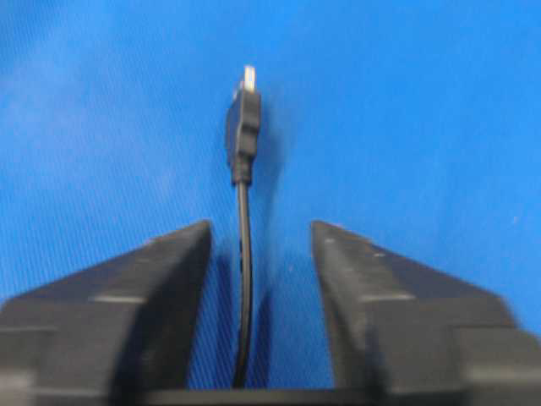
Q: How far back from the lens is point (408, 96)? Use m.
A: 0.21 m.
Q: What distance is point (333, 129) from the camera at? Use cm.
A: Roughly 20 cm.
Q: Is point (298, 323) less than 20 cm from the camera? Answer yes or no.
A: yes
